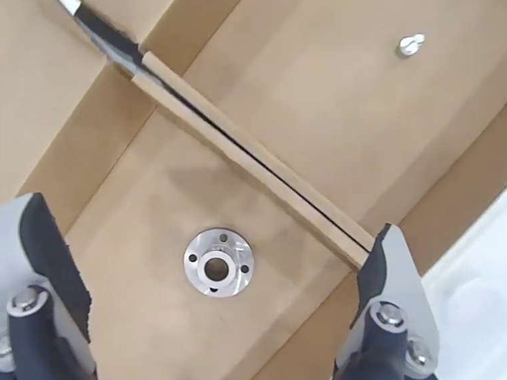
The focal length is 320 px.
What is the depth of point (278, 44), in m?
0.239
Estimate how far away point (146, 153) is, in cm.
25.8
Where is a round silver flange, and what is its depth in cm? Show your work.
Location: (218, 257)
Endpoints: (183, 262), (253, 262)
Size in the image = 253 - 183 = 70 px
True size ≈ 5.6 cm
Distance from the camera = focal length × true size / size in the image = 320 × 5.6 / 70 = 25.6 cm
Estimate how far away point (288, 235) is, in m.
0.252
